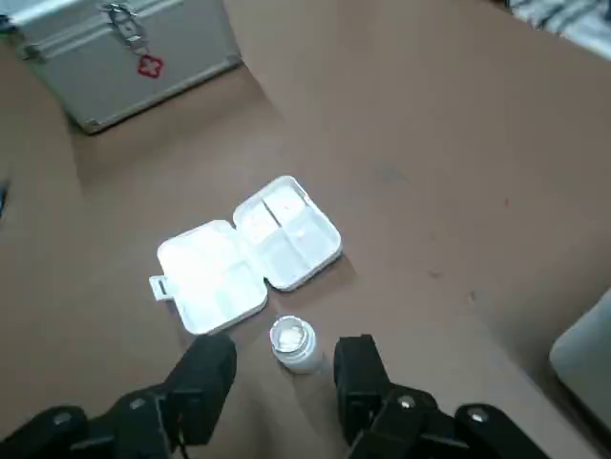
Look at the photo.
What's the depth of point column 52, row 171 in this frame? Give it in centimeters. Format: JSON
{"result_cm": 49.5}
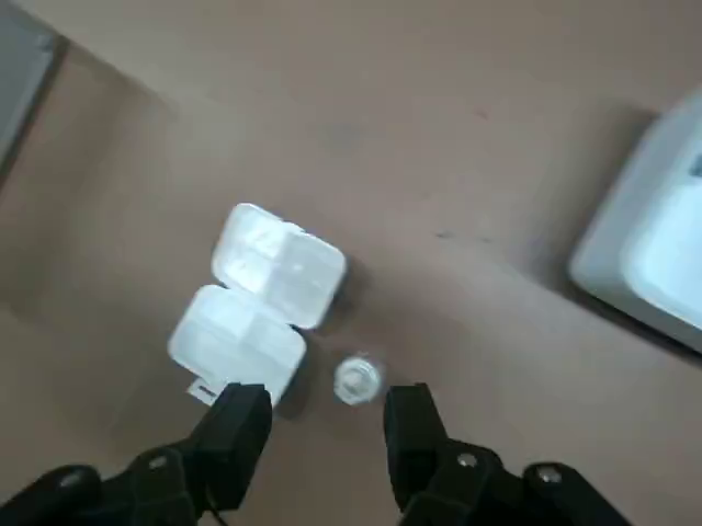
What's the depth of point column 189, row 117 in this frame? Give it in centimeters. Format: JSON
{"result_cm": 39.8}
